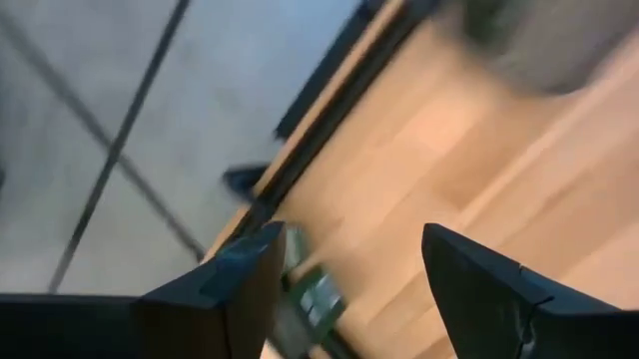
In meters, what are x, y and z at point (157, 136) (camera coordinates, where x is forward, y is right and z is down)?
(1.594, -0.818, -0.232)

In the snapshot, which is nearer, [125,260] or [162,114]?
[162,114]

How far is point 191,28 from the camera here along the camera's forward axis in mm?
1444

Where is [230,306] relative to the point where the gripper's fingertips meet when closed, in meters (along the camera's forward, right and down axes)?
(-0.048, -0.028, 0.004)

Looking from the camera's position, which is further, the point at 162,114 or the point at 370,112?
the point at 162,114

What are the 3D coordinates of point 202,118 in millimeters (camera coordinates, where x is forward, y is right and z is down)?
(1464, -546, -294)

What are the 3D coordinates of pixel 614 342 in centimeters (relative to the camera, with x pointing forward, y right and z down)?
(4.4, 4.0, 2.2)

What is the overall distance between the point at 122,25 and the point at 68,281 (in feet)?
5.291

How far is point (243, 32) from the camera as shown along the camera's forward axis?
4.391 ft

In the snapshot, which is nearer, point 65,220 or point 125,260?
point 125,260

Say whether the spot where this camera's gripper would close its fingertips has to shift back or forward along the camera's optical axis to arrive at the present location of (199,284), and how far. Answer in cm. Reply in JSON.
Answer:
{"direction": "back", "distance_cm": 4.6}

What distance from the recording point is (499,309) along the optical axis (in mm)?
67

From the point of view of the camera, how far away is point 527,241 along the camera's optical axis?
28.0 centimetres

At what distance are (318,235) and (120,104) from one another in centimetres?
174.8

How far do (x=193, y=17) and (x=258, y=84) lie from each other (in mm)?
469

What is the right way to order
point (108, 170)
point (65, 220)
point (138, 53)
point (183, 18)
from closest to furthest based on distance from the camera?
point (183, 18), point (138, 53), point (108, 170), point (65, 220)

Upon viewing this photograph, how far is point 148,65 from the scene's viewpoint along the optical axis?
1.570m

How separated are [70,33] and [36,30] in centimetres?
32.2

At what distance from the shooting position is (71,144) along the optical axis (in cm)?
188.0

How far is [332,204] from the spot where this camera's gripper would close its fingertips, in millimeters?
242

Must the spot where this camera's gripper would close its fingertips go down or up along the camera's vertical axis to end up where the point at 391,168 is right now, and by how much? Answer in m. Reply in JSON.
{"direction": "up", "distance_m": 0.034}

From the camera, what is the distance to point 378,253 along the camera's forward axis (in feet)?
1.104

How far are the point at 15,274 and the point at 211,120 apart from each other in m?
2.110

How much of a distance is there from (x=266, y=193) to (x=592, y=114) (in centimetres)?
30.8

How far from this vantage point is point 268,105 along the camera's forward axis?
1316mm

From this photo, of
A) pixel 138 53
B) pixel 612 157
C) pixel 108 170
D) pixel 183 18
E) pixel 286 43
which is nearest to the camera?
pixel 612 157

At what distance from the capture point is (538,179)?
10.70 inches
